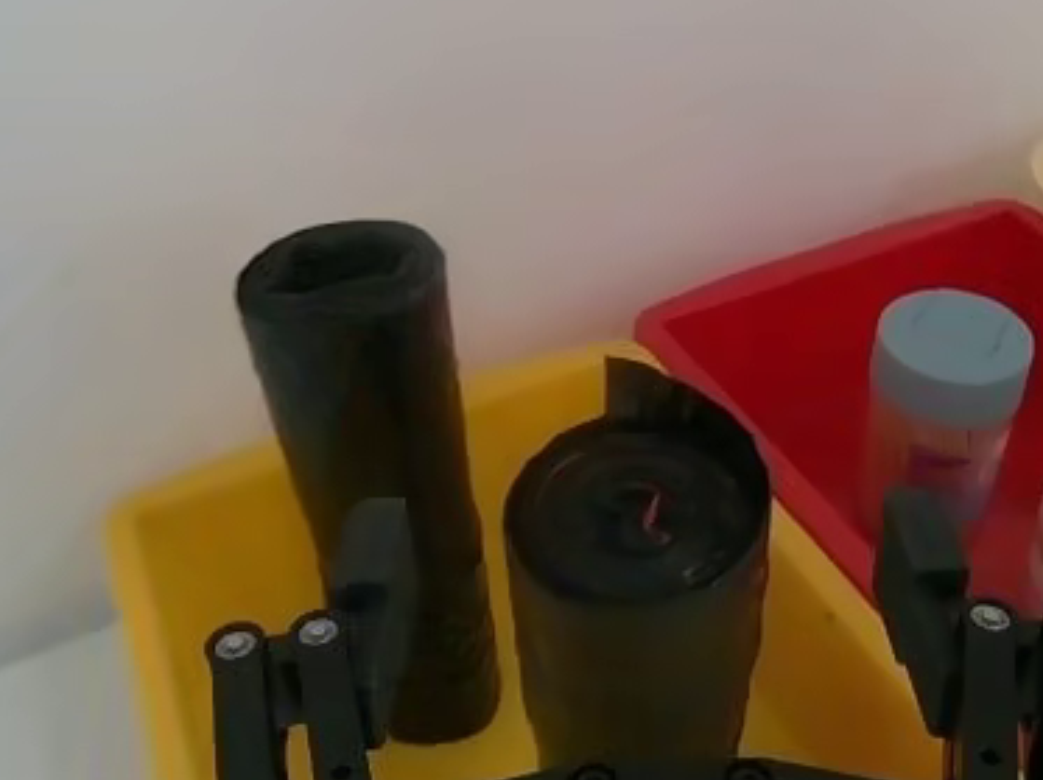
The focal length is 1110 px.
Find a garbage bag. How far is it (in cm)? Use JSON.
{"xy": [633, 683], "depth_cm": 18.2}
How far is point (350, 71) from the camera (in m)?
0.32
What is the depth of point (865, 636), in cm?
28.2
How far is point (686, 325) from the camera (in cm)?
39.2
